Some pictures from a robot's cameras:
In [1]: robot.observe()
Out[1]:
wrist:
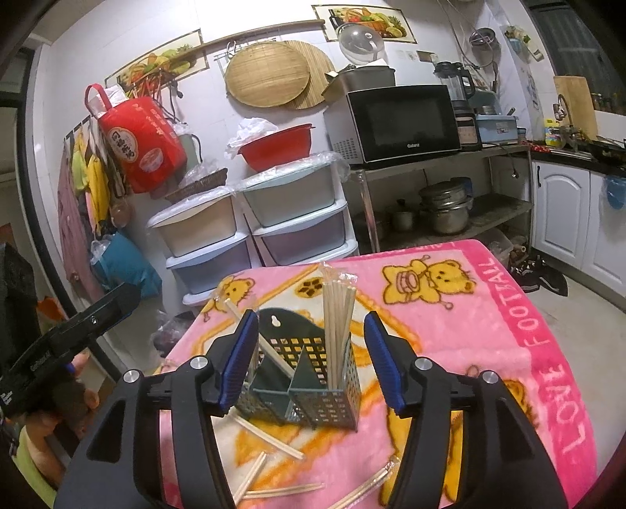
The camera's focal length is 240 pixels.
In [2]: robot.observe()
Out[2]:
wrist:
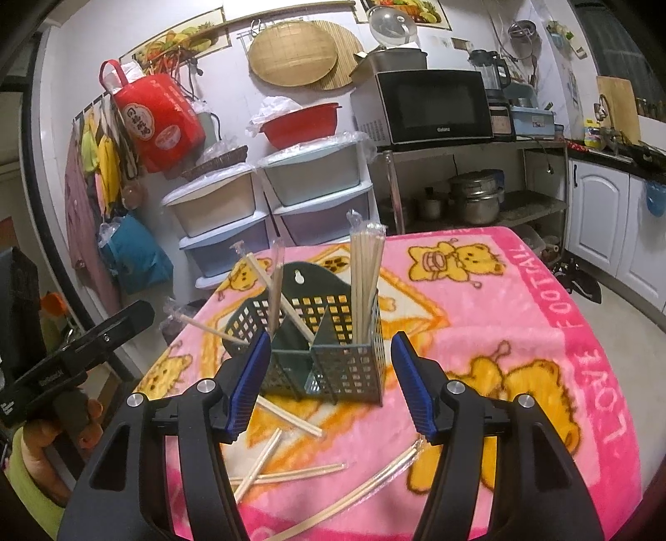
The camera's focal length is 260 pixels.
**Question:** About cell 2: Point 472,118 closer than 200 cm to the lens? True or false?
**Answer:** true

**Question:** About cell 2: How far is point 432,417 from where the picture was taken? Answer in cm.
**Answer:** 6.7 cm

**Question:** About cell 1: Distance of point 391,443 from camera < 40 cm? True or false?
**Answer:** true

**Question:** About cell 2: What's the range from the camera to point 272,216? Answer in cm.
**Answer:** 85.6 cm

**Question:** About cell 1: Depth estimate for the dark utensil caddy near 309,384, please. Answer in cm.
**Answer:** 27.1 cm

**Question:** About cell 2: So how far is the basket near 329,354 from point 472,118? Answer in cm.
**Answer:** 88.2 cm

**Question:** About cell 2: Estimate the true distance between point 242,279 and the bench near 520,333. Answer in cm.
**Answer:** 65.0 cm

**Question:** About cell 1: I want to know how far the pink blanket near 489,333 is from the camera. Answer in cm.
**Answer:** 30.1 cm

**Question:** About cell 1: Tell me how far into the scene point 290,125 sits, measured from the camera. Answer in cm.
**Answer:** 97.7 cm

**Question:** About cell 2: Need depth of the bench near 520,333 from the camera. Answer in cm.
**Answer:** 27.1 cm

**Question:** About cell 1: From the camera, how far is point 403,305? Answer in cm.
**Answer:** 44.5 cm

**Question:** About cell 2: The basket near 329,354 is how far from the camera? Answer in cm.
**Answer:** 24.2 cm

